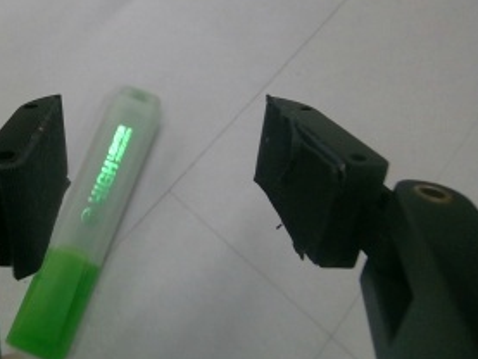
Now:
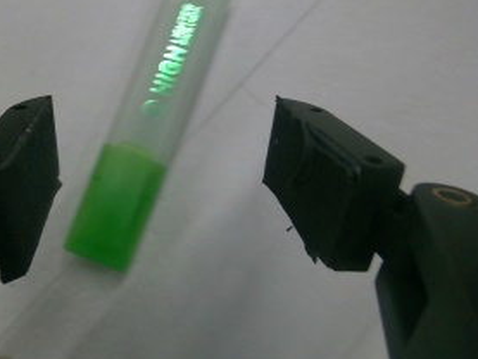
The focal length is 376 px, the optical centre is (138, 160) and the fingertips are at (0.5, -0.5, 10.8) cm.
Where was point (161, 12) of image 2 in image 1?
[100, 132]
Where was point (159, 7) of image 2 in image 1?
[99, 127]
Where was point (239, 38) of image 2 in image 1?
[167, 151]
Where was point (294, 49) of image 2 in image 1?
[214, 160]
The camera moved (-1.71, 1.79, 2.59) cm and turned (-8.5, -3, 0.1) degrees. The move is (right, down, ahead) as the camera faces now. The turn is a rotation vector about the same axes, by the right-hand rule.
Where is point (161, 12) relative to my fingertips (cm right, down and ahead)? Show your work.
Same point in image 1: (100, 132)
Lens distortion: small
Without the rotation = (100, 132) rotated by (8.5, 3, -0.1) degrees = (119, 75)
Parallax in y = 75 - 12 = 63 px
Pixels from centre = 75 - 160 = -85 px
Depth = (focal length × move down - pixels from centre × move ahead) / parallax = (376 × 1.79 - (-85) × 2.59) / 63 = (673.04 - (-220.15)) / 63 = 893.19 / 63 = 14.2 cm
Right of the camera = (x - centre x) × depth / focal length = (161 - 138) × 14.2 / 376 = 0.9 cm
Down from the camera = (y - centre y) × depth / focal length = (12 - 160) × 14.2 / 376 = -5.6 cm
Offset = (right, down, depth) - fingertips = (0.9, -5.6, 14.2) - (0.5, -0.5, 10.8) = (0.4, -5.1, 3.4) cm
If I closed now, would that point be between the fingertips? no
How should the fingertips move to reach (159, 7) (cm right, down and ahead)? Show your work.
Same point in image 1: (99, 127)
Lens distortion: small
Without the rotation = (99, 127) rotated by (8.5, 3, -0.1) degrees = (118, 70)
Parallax in y = 70 - 7 = 63 px
Pixels from centre = 70 - 160 = -90 px
Depth = (focal length × move down - pixels from centre × move ahead) / parallax = (376 × 1.79 - (-90) × 2.59) / 63 = (673.04 - (-233.1)) / 63 = 906.14 / 63 = 14.4 cm
Right of the camera = (x - centre x) × depth / focal length = (159 - 138) × 14.4 / 376 = 0.8 cm
Down from the camera = (y - centre y) × depth / focal length = (7 - 160) × 14.4 / 376 = -5.9 cm
Offset = (right, down, depth) - fingertips = (0.8, -5.9, 14.4) - (0.5, -0.5, 10.8) = (0.3, -5.4, 3.6) cm
If I closed now, would that point be between the fingertips? no
